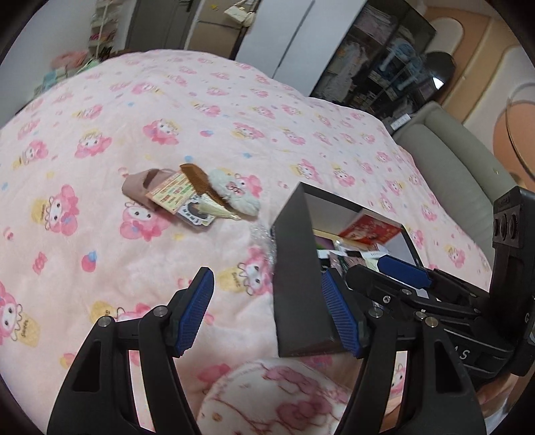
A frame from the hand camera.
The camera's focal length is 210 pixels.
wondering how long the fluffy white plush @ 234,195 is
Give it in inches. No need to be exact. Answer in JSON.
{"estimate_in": 4}
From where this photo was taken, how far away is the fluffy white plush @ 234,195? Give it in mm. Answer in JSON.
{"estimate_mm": 338}
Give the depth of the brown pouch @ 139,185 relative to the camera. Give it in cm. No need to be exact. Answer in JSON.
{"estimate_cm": 27}
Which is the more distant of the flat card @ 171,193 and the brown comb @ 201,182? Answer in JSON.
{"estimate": "brown comb"}
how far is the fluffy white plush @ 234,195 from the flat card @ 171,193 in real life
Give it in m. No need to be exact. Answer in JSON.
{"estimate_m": 0.10}
